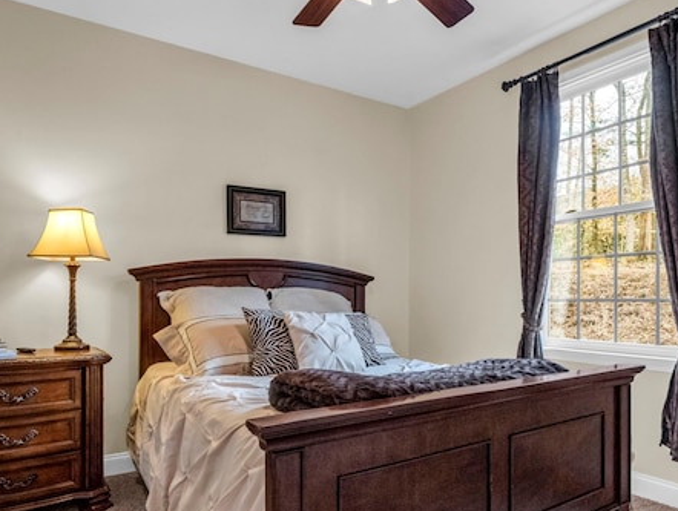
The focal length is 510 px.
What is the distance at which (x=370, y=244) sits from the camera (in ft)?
13.7

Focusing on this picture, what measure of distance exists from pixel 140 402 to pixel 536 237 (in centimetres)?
252

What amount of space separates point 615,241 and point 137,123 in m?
2.96

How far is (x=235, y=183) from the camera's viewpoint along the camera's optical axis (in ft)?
11.9

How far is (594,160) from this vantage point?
3091 mm

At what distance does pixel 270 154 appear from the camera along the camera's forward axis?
377 cm

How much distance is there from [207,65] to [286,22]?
0.69 m

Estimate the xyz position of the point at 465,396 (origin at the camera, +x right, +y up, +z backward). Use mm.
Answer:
(396, -441, -1552)

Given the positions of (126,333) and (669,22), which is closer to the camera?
(669,22)

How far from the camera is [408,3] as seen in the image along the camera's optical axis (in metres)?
2.95

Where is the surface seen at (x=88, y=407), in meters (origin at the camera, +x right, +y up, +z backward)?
(-1.23, -0.75, -2.55)

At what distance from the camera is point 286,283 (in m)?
3.60

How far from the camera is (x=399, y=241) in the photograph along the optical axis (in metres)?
4.32

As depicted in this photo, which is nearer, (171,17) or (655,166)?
(655,166)

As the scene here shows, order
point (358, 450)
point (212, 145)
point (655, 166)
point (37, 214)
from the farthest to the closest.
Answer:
point (212, 145), point (37, 214), point (655, 166), point (358, 450)

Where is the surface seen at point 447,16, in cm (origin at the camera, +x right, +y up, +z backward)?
(47, 102, -229)

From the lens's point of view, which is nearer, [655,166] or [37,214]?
[655,166]

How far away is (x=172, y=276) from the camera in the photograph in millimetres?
3253

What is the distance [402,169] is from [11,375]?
10.2 feet

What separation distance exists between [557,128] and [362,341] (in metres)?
1.75

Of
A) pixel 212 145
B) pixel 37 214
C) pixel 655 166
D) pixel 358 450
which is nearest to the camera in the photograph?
pixel 358 450

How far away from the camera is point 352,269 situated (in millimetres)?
4049

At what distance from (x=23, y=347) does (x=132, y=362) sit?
0.57m
